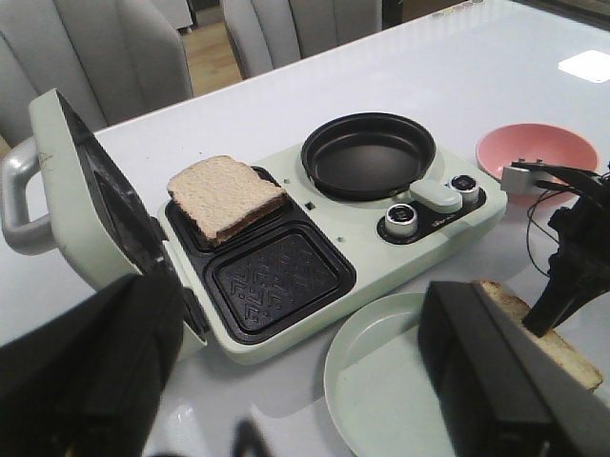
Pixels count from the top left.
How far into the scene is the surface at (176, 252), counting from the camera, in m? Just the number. 0.522
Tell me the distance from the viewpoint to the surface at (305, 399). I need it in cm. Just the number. 43.9
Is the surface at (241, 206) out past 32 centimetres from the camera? Yes
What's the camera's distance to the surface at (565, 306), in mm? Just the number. 392
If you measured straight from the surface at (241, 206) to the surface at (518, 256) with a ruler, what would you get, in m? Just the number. 0.318
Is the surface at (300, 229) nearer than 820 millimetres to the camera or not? Yes
